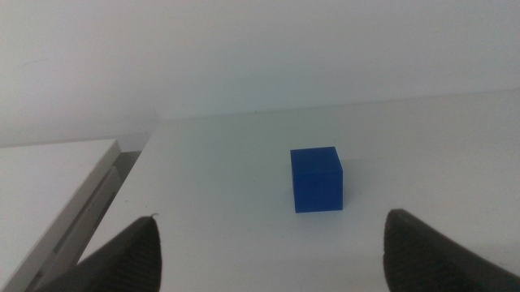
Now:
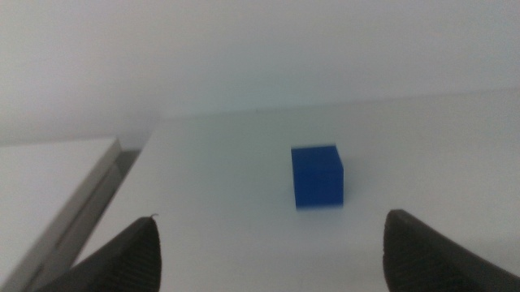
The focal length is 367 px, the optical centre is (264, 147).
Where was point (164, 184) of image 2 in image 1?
[164, 186]
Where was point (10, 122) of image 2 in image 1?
[9, 124]
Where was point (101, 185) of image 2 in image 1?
[100, 186]
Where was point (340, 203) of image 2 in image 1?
[340, 205]
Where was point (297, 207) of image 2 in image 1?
[296, 209]
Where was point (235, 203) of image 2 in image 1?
[234, 205]
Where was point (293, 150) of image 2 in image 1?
[292, 152]
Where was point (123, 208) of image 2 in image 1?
[122, 210]
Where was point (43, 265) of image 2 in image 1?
[42, 267]
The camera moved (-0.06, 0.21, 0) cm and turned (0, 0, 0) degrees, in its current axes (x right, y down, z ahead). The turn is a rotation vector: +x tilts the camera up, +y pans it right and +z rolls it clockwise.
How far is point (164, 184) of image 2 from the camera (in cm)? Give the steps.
Same point in image 1: (164, 186)
Lens distortion: small
Corrected for the turn = (164, 186) rotated by (0, 0, 0) degrees = (164, 186)
Disparity in y = 186 - 184 = 2 px, too small to triangulate
Estimated depth ≈ 47.1 cm
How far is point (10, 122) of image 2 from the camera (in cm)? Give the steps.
Same point in image 1: (9, 124)
Lens distortion: small
Corrected for the turn = (9, 124) rotated by (0, 0, 0) degrees = (9, 124)
Disparity in y = 124 - 122 = 2 px, too small to triangulate
Estimated depth ≈ 66.0 cm
